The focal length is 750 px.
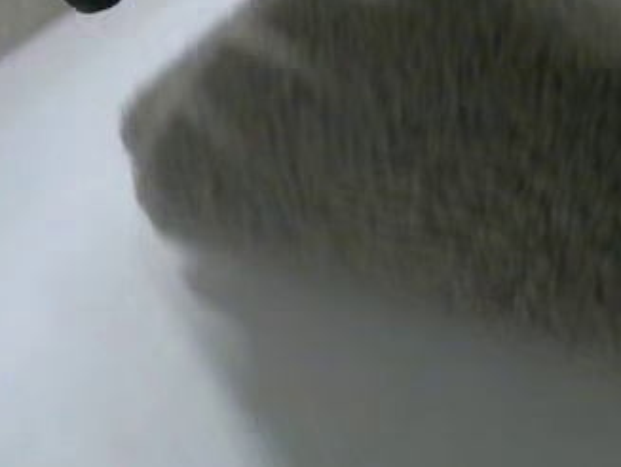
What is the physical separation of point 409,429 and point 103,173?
206 mm

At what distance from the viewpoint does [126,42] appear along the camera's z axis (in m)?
0.449

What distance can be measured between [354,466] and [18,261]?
0.189m

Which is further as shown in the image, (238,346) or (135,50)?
(135,50)

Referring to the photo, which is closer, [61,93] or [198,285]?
[198,285]

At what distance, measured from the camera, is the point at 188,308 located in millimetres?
216

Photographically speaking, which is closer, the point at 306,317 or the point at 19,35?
the point at 306,317

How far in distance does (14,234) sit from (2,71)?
302 millimetres

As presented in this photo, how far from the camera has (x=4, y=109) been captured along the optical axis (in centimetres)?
47.2

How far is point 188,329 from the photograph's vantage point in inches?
8.27

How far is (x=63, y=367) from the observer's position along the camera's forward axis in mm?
227

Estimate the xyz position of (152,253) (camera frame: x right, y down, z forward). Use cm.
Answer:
(-5.0, 0.6, 24.8)

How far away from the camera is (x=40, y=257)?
11.31 inches

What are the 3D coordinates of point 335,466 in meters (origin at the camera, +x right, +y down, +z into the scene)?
(0.005, 0.046, 0.154)

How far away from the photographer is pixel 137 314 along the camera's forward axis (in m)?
0.228

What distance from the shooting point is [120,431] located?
0.195m

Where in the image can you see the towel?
(532,160)

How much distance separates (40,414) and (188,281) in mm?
53
